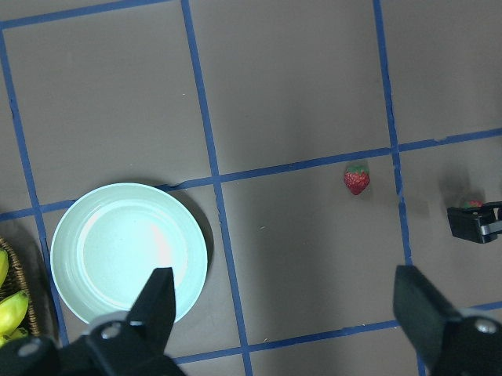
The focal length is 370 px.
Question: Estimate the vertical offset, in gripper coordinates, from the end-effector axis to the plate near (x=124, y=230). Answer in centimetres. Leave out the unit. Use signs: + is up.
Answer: -7.8

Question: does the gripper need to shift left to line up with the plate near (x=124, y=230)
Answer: yes

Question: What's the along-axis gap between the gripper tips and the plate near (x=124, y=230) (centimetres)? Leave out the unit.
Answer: 28.8

